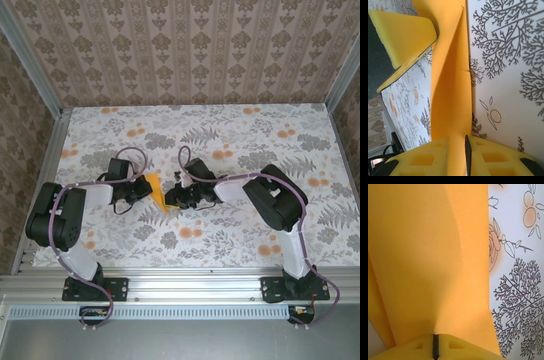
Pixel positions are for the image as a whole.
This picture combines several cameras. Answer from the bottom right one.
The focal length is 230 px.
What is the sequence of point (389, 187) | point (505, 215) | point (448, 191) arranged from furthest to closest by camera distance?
point (505, 215) → point (448, 191) → point (389, 187)

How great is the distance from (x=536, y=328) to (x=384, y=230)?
0.127m

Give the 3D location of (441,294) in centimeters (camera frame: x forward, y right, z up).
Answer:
(8.7, -0.6, -0.9)

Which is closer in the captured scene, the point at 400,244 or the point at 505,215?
the point at 400,244

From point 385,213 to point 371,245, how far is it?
11 millimetres

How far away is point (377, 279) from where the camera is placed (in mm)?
74

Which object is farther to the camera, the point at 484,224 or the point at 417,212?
the point at 484,224

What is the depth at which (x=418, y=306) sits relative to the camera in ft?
0.271

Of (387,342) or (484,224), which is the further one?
(484,224)

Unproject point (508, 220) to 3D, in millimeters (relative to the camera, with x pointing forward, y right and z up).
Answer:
(119, 27, 27)

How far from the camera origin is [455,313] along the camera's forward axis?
0.325 feet

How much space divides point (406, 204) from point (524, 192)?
0.258ft

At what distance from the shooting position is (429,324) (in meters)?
0.088

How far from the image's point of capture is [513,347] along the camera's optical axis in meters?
0.142

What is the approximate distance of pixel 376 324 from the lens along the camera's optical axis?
0.078m

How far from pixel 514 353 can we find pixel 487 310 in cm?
4.4

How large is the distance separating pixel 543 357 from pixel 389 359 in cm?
13.6

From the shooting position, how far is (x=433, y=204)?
78 millimetres

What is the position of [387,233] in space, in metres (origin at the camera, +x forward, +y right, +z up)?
(0.070, -0.022, 0.012)

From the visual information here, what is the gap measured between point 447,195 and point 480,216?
0.021m

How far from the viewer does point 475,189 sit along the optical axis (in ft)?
0.322

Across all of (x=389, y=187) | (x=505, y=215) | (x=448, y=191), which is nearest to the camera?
(x=389, y=187)

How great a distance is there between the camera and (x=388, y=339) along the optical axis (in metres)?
0.082
